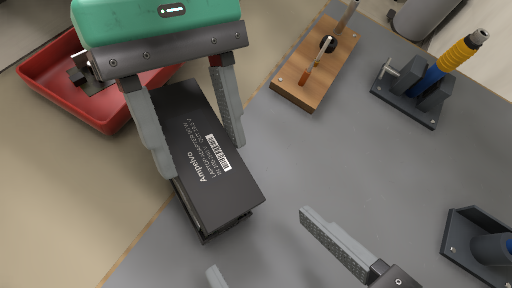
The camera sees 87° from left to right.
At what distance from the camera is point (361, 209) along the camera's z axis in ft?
1.067

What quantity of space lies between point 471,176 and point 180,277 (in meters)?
0.404

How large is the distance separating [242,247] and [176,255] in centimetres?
6.6

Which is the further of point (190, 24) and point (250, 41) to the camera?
point (250, 41)

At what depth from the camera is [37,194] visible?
262mm

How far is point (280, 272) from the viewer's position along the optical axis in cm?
27.7

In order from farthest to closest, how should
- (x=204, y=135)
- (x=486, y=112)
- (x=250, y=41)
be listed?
(x=486, y=112)
(x=250, y=41)
(x=204, y=135)

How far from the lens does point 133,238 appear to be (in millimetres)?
263

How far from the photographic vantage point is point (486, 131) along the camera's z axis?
42.5 centimetres

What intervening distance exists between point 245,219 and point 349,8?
12.82 inches

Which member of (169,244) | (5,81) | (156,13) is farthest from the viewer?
(5,81)

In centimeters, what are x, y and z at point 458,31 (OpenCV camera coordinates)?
(102.7, -57.1, 136.9)

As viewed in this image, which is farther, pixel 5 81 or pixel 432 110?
pixel 432 110

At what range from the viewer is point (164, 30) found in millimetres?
180

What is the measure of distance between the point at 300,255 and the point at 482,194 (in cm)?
28.2

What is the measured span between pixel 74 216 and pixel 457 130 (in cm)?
51.5

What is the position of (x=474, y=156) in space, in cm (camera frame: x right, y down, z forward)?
(32.2, 1.8, 39.8)

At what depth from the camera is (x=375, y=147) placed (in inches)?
14.50

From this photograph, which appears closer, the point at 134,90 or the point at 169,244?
the point at 134,90

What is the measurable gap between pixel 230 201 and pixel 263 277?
3.97 inches

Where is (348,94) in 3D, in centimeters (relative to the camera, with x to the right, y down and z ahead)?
(13.7, -7.3, 39.9)

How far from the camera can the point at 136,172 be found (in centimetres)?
29.0

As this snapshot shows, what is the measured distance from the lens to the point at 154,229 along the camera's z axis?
27.0 centimetres
